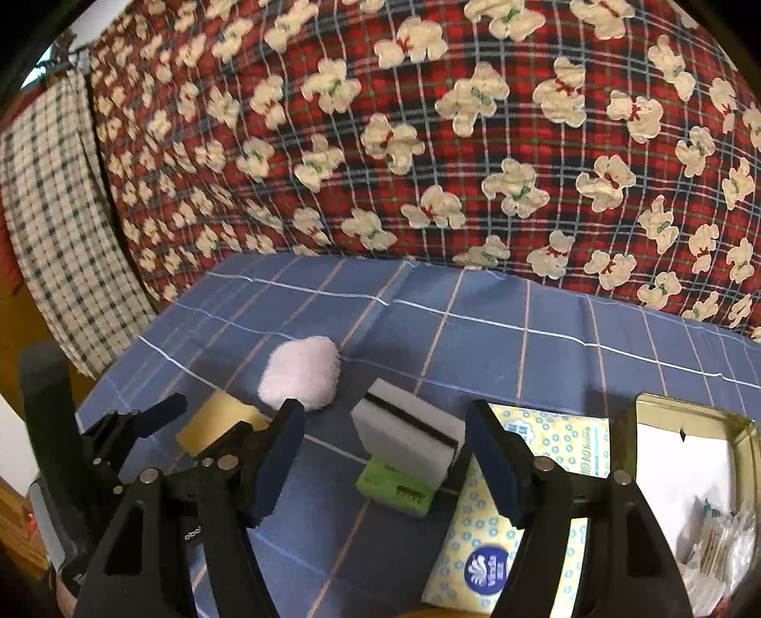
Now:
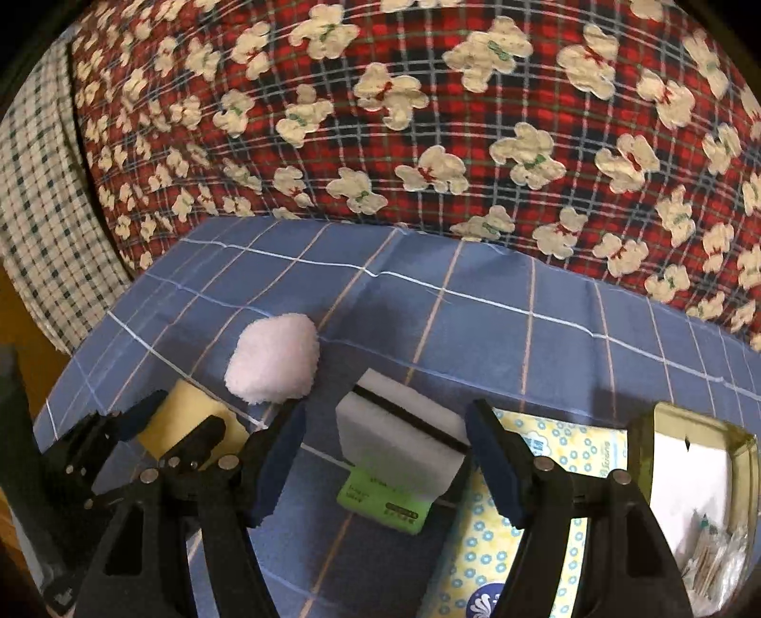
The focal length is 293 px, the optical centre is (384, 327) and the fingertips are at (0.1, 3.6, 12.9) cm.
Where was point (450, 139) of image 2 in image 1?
[446, 179]
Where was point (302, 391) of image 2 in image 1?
[327, 400]
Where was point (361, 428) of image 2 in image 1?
[374, 429]
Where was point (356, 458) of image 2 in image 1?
[371, 453]
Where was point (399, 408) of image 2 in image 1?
[403, 412]
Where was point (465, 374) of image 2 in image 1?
[467, 384]
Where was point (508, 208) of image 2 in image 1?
[502, 237]
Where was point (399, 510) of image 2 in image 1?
[408, 491]
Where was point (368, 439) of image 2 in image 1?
[378, 436]
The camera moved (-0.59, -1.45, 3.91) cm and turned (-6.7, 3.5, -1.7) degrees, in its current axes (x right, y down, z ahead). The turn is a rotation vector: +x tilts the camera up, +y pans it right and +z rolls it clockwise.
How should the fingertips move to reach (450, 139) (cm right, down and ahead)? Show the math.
Match in image 1: (446, 179)
Lens distortion: too large to triangulate
Depth by eye ≈ 23.6 cm
Right of the camera ≈ 6.4 cm
Down from the camera ≈ -18.2 cm
From the fingertips = (right, down, depth) - fingertips = (6.4, -18.2, 23.6) - (0.1, 3.6, 12.9) = (6.3, -21.8, 10.7) cm
Is that point where the fingertips would close? no
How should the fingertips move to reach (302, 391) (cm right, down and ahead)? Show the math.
Match in image 1: (327, 400)
Lens distortion: small
Without the rotation = (327, 400) rotated by (6.7, -3.5, 1.7) degrees = (308, 363)
Disparity in y = 363 - 391 = -28 px
Pixels from centre = 363 - 327 = 36 px
Depth = (focal length × move down - pixels from centre × move ahead) / disparity = (293 × (-1.45) - 36 × 3.91) / (-28) = (-424.85 - 140.76) / (-28) = -565.61 / (-28) = 20.2 cm
Right of the camera ≈ -5.9 cm
Down from the camera ≈ 4.7 cm
From the fingertips = (right, down, depth) - fingertips = (-5.9, 4.7, 20.2) - (0.1, 3.6, 12.9) = (-6.0, 1.1, 7.3) cm
Is that point where the fingertips would close? no
